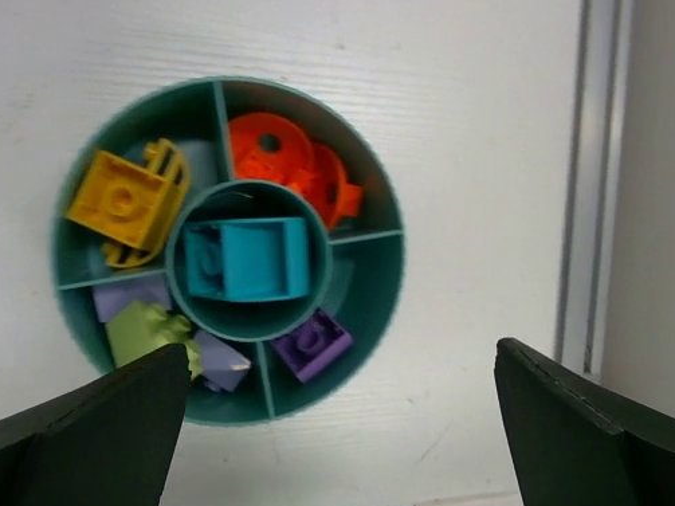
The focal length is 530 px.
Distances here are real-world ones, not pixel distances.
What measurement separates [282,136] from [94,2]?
0.409 ft

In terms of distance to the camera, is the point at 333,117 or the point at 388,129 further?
the point at 388,129

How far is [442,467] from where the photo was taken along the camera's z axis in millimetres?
368

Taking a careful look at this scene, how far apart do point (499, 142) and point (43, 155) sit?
27.7 cm

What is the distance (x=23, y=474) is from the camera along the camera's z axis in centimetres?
7.6

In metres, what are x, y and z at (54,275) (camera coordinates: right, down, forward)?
(-0.108, 0.009, 0.205)

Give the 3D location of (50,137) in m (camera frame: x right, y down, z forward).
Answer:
(-0.151, -0.060, 0.287)

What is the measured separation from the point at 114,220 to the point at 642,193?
14.86 inches

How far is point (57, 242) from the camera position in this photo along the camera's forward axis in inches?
8.21

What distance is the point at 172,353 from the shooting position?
0.14 metres

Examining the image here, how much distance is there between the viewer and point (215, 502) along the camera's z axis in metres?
0.33

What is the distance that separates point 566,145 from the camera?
0.38 metres

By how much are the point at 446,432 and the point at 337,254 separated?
0.16m

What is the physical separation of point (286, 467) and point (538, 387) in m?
0.26

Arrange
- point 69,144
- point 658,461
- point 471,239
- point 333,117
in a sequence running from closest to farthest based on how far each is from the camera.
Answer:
point 658,461 < point 333,117 < point 69,144 < point 471,239

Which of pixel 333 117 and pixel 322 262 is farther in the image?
pixel 333 117

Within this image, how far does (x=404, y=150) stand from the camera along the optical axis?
13.50 inches

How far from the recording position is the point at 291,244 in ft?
0.69

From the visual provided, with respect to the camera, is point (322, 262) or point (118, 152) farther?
point (118, 152)

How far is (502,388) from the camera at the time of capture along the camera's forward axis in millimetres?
137

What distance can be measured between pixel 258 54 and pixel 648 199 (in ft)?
1.01

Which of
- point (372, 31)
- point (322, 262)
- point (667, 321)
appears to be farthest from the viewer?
point (667, 321)

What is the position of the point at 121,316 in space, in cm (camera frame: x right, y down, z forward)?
(-9.5, 2.8, 23.6)
